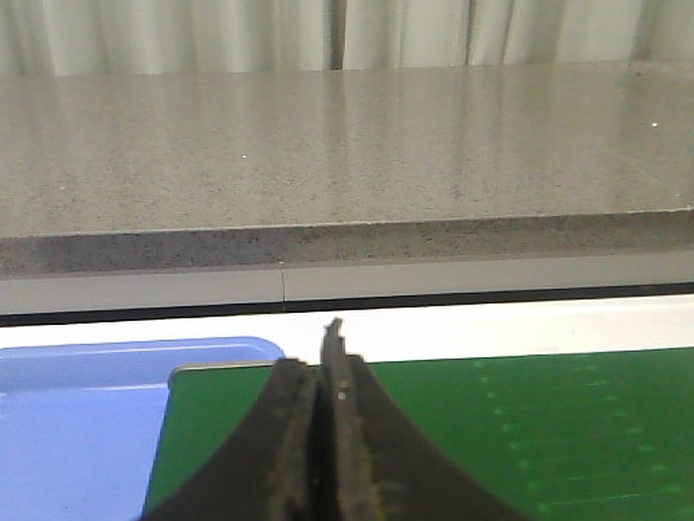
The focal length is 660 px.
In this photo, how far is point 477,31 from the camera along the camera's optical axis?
116.6cm

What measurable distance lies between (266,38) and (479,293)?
2.337ft

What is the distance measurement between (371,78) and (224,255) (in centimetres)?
61.5

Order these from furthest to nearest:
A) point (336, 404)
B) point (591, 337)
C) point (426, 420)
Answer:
point (591, 337) > point (426, 420) > point (336, 404)

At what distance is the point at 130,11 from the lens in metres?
1.098

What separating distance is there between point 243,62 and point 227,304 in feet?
2.118

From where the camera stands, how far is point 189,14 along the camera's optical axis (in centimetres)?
113.0

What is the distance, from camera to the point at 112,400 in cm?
52.1

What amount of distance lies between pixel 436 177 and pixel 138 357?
354 millimetres

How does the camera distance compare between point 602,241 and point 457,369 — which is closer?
point 457,369

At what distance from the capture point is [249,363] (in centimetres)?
45.4

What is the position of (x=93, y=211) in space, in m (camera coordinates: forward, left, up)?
(0.621, 0.243, 0.047)

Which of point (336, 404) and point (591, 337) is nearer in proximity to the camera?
point (336, 404)

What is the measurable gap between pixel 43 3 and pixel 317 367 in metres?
1.154

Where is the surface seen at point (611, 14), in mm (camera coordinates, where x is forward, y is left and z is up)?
(1181, -464, 434)

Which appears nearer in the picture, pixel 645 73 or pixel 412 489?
pixel 412 489

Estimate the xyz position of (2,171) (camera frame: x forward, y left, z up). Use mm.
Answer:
(718, 383, 99)

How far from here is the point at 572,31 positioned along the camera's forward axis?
1.219m

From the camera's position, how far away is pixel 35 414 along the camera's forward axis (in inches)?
19.95

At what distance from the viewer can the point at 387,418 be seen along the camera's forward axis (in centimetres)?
9.3

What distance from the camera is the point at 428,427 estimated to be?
1.328 feet

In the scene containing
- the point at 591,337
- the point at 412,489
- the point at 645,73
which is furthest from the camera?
the point at 645,73

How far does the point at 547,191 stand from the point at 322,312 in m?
0.251
